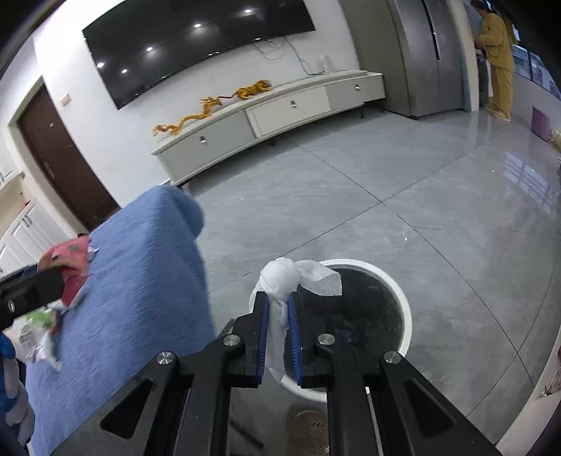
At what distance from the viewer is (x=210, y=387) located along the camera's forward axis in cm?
5.4

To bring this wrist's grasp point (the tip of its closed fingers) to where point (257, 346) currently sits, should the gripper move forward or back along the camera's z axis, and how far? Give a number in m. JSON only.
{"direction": "back", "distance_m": 0.052}

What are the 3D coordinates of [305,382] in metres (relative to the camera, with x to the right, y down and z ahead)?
(0.010, 0.050, 0.066)

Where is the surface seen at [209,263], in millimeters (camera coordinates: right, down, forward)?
(-292, 82, 888)

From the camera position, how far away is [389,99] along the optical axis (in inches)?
52.10

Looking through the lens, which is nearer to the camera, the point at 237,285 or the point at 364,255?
the point at 364,255

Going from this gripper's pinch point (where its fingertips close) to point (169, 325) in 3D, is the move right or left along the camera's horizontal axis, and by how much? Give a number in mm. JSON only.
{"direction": "left", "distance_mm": 120}

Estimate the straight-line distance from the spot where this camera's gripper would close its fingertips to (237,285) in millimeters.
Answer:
664

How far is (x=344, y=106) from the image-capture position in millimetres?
1320

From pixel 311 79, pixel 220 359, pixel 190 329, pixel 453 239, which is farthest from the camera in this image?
pixel 311 79

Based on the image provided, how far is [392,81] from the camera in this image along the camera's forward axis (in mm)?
1151

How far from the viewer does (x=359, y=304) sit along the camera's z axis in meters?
0.44

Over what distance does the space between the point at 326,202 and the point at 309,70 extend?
4.131ft

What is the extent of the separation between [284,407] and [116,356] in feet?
1.56

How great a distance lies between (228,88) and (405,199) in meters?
1.35

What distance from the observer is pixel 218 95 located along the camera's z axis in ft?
4.03

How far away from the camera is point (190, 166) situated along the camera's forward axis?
1249 mm

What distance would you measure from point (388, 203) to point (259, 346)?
881 mm

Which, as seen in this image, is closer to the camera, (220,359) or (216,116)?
(220,359)

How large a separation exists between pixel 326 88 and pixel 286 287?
1.58m

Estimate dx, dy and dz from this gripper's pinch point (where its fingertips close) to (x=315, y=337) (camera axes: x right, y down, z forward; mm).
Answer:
(14, 2, -47)

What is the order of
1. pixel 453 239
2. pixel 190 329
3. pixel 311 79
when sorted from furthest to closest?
pixel 311 79
pixel 453 239
pixel 190 329

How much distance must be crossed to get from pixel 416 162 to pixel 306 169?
24.64 inches

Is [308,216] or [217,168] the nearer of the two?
[308,216]

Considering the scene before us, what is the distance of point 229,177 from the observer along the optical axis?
135.2 centimetres

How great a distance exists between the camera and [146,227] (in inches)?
10.91

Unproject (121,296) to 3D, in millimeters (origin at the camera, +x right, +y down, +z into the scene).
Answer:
(-182, 61, 197)
